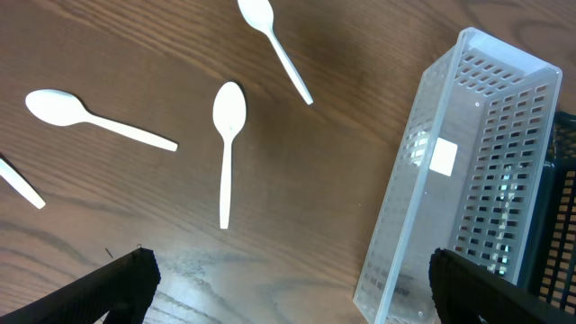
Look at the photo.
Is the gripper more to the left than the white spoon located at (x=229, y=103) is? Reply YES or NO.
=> NO
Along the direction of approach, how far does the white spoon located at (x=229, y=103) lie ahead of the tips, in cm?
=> 27.0 cm along the approach axis.
